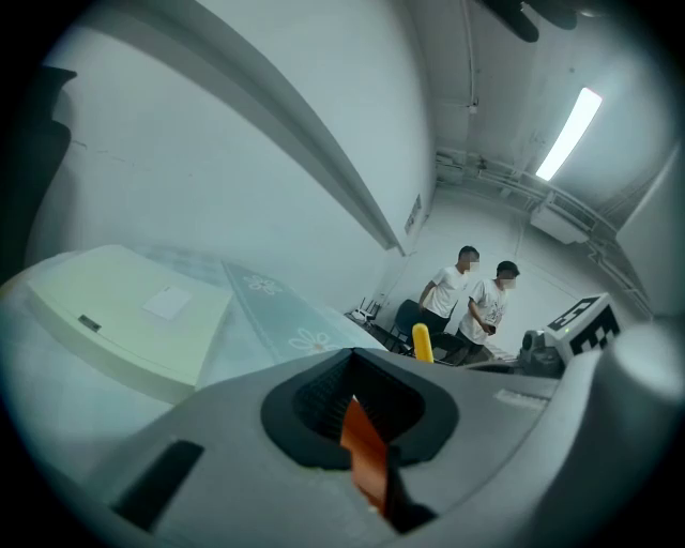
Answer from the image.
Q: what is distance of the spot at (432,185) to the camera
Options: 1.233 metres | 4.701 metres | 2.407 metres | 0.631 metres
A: 2.407 metres
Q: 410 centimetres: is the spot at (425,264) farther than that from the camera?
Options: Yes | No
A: No
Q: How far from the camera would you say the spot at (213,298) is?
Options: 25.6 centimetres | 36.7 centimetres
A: 25.6 centimetres
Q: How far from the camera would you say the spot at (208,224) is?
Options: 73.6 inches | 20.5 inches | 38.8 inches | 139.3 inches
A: 20.5 inches
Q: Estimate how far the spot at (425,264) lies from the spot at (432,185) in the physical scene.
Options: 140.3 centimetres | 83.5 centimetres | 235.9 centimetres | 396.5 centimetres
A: 140.3 centimetres
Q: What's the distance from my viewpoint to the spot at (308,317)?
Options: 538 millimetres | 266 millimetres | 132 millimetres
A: 538 millimetres
